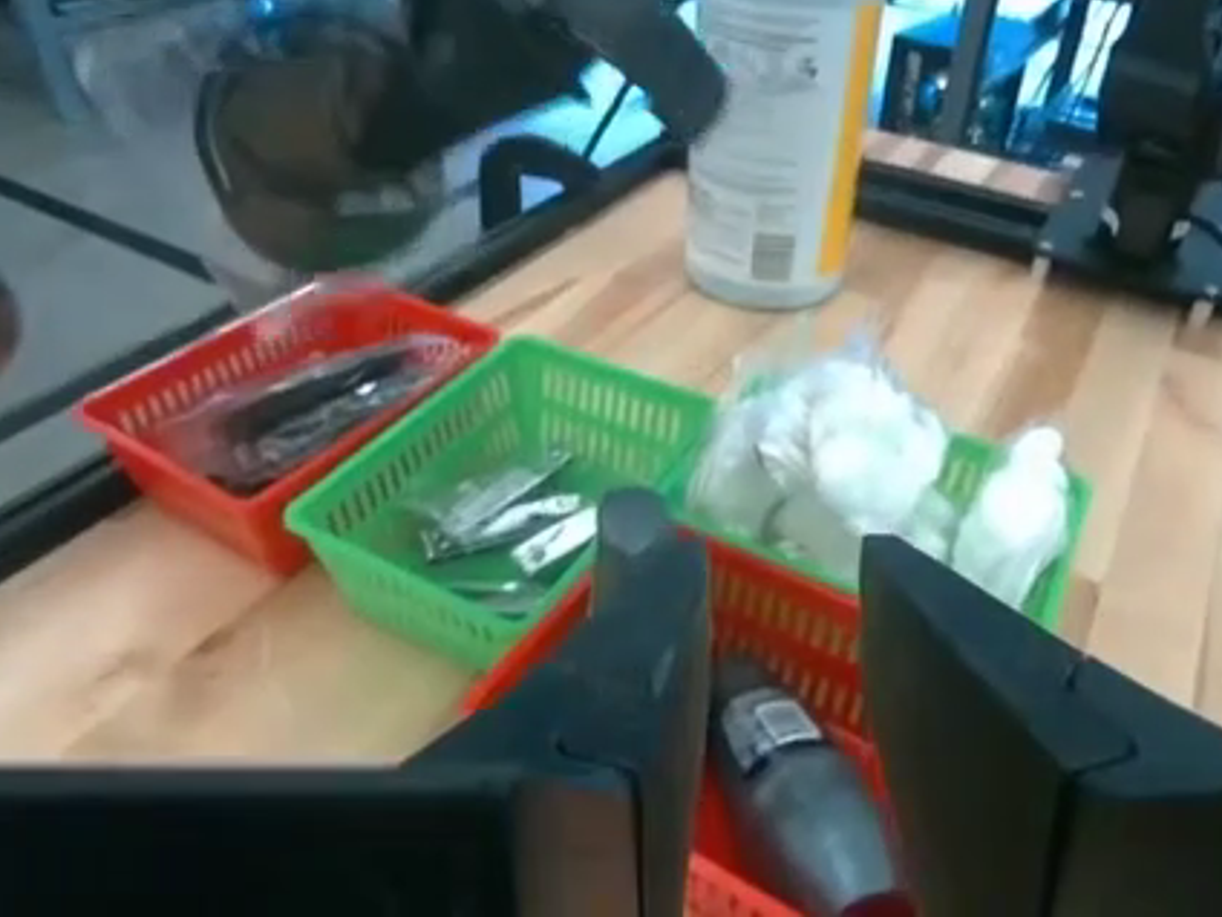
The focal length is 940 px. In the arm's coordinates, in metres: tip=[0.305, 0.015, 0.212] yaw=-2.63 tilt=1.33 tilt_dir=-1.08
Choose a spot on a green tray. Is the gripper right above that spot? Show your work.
Green tray: pixel (543, 399)
Going straight down, the gripper lands: below the image
Offset right in the image ≈ -0.082 m
Offset up in the image ≈ 0.302 m
Image right, in the arm's axes = (cos(yaw), sin(yaw)) = (cos(-2.63), sin(-2.63)) = (-0.872, -0.490)
Image up, in the arm's axes = (-sin(yaw), cos(yaw)) = (0.490, -0.872)
Move = offset right · image right + offset up · image up = -0.082 · (-0.872, -0.490) + 0.302 · (0.490, -0.872) = (0.219, -0.223) m
Target = tip + move = (0.305, 0.015) + (0.219, -0.223) = (0.524, -0.208) m
Distance to move = √(0.219² + (-0.223)²) = 0.313 m
Lined up (within 0.02 m)? 0.313 ≥ 0.02, so no
